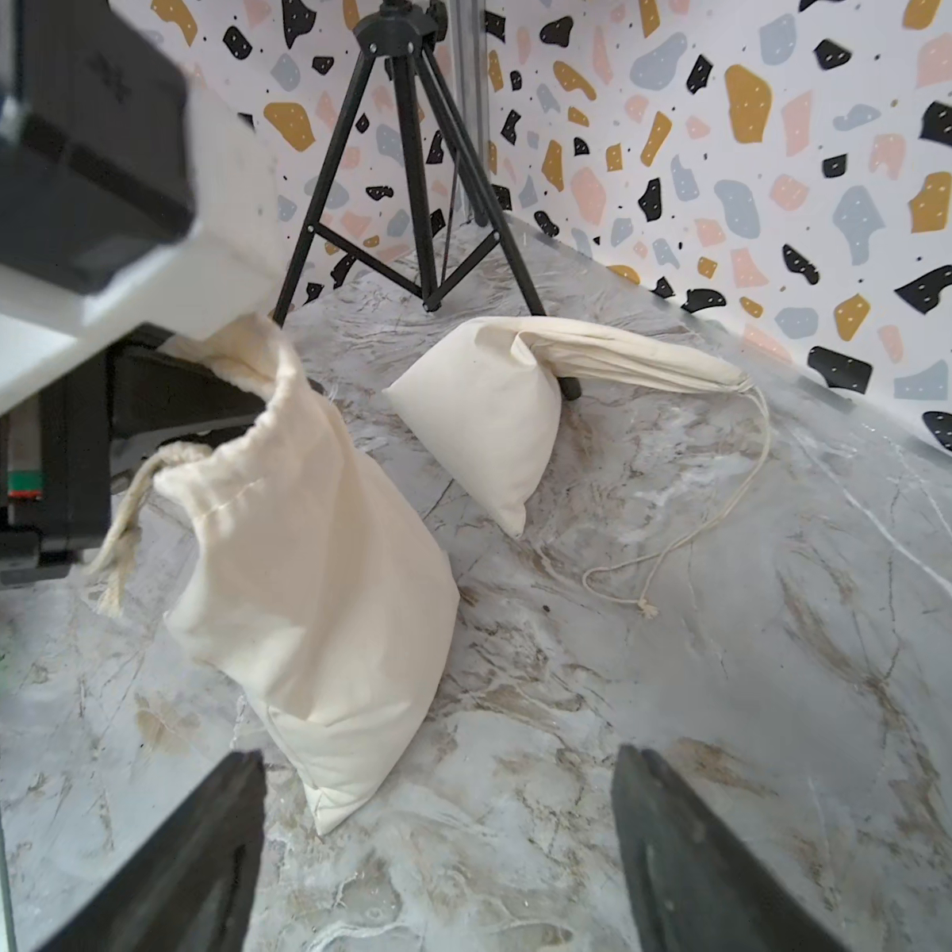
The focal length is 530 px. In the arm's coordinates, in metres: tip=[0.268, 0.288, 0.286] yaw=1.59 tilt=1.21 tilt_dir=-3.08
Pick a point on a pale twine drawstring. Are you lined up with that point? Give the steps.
Pale twine drawstring: pixel (664, 553)
Going straight down, the gripper lands at: (493, 926)
Offset right in the picture ≈ 0.145 m
Offset up in the picture ≈ 0.211 m
Picture right, in the arm's axes = (cos(yaw), sin(yaw)) = (cos(1.59), sin(1.59)) = (-0.019, 1.000)
Picture up, in the arm's axes = (-sin(yaw), cos(yaw)) = (-1.000, -0.019)
Move = offset right × picture right + offset up × picture up = 0.145 × (-0.019, 1.000) + 0.211 × (-1.000, -0.019) = (-0.214, 0.141) m
New position = tip + move = (0.268, 0.288) + (-0.214, 0.141) = (0.054, 0.429) m
Length of the move = √((-0.214)² + 0.141²) = 0.256 m
Lined up (within 0.02 m)? 0.256 ≥ 0.02, so no
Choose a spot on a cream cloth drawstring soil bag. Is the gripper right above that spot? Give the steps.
Cream cloth drawstring soil bag: pixel (315, 606)
Going straight down, the gripper lands at: (493, 926)
Offset right in the picture ≈ -0.058 m
Offset up in the picture ≈ 0.075 m
Picture right, in the arm's axes = (cos(yaw), sin(yaw)) = (cos(1.59), sin(1.59)) = (-0.019, 1.000)
Picture up, in the arm's axes = (-sin(yaw), cos(yaw)) = (-1.000, -0.019)
Move = offset right × picture right + offset up × picture up = -0.058 × (-0.019, 1.000) + 0.075 × (-1.000, -0.019) = (-0.074, -0.059) m
New position = tip + move = (0.268, 0.288) + (-0.074, -0.059) = (0.194, 0.229) m
Length of the move = √((-0.074)² + (-0.059)²) = 0.095 m
Lined up (within 0.02 m)? 0.095 ≥ 0.02, so no
